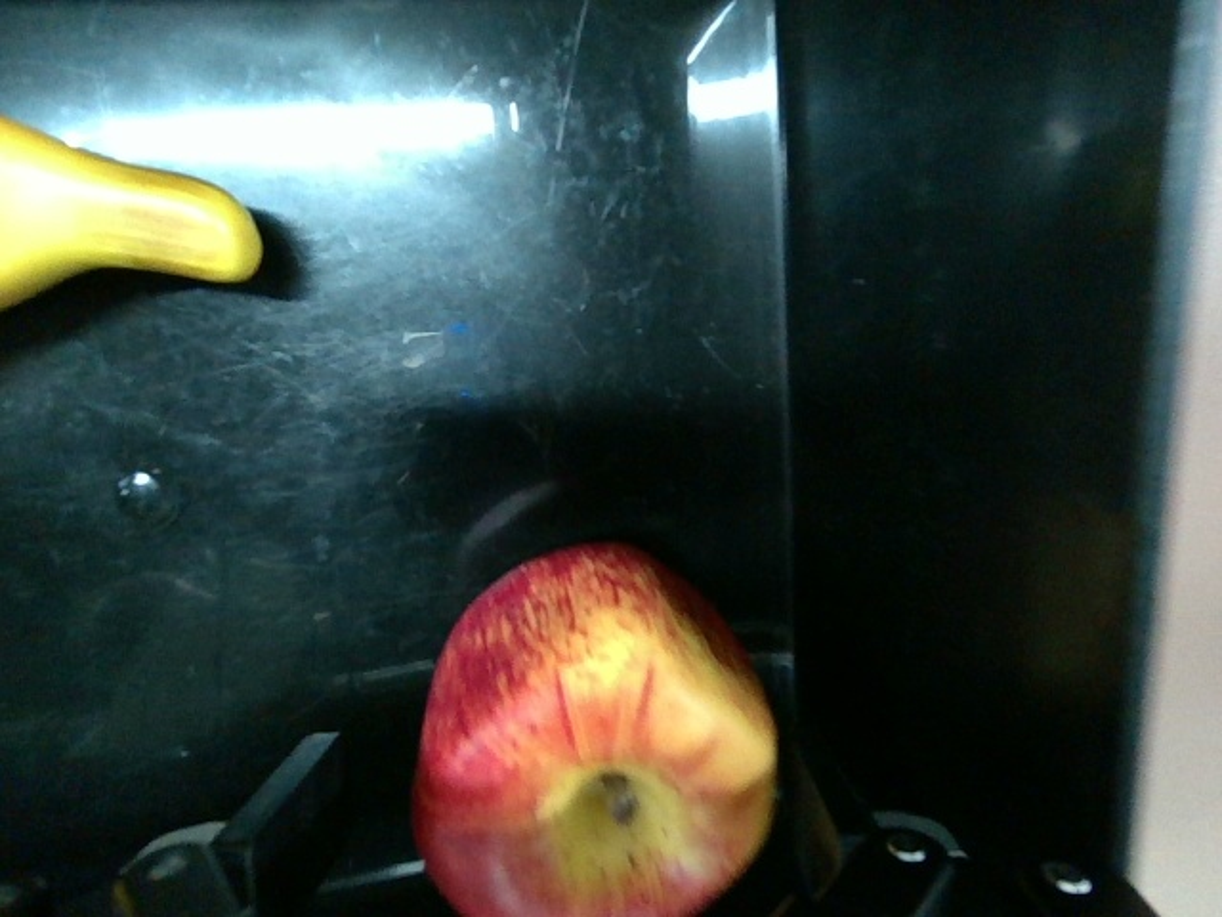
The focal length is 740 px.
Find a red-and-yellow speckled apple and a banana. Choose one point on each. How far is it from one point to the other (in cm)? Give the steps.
Red-and-yellow speckled apple: pixel (596, 774), depth ~ 12.7 cm
Banana: pixel (83, 211), depth ~ 12.4 cm
Difference in the image plane ~ 12.9 cm
Depth difference = 12.7 - 12.4 = 0.3 cm
Total distance = sqrt(difference in the image plane**2 + depth difference**2) = sqrt(12.9**2 + 0.3**2) = 12.9 cm
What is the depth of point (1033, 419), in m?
0.108
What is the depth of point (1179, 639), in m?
0.221
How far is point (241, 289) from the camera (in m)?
0.155
